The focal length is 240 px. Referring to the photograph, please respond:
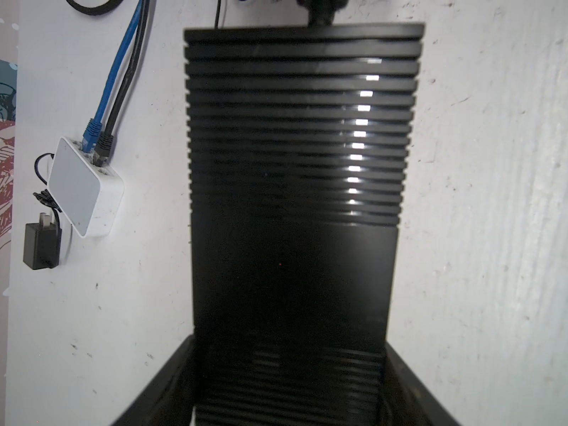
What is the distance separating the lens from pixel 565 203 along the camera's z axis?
11.1cm

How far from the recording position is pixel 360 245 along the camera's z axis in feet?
0.23

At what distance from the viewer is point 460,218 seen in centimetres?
12.8

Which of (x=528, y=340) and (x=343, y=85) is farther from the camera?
(x=528, y=340)

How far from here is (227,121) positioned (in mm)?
69

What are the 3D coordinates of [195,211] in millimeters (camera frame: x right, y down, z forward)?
(-28, -1, 75)

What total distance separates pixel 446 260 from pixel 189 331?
20.8cm

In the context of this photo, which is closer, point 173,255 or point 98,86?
point 173,255

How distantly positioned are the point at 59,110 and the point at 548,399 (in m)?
0.51

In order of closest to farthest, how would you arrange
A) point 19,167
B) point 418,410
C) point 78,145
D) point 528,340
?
1. point 418,410
2. point 528,340
3. point 78,145
4. point 19,167

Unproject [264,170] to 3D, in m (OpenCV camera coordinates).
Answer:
(-0.006, -0.012, 0.070)

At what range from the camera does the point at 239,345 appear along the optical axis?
8.1 cm

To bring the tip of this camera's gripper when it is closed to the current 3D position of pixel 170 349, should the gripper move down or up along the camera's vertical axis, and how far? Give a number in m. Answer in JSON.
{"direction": "down", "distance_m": 0.072}

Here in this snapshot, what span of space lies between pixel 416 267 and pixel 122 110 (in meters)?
0.30

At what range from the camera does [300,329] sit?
0.08 meters

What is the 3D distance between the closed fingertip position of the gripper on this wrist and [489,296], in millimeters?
110

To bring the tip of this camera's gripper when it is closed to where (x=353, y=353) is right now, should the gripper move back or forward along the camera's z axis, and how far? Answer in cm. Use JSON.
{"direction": "back", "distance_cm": 1.8}

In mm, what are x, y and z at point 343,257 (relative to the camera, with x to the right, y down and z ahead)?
(18, 12, 72)

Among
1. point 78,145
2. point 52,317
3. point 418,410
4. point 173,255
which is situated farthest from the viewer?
point 52,317

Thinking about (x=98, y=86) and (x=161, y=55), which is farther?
(x=98, y=86)

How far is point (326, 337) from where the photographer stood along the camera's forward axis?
77 mm

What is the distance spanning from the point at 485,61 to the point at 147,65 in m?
0.27

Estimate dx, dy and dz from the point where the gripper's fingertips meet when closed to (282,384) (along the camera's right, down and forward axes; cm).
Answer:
(0.1, 0.5, -1.4)

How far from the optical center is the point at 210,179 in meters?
0.07

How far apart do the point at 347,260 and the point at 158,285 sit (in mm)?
222

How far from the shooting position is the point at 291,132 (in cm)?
6.8

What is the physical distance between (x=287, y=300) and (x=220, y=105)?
0.194 ft
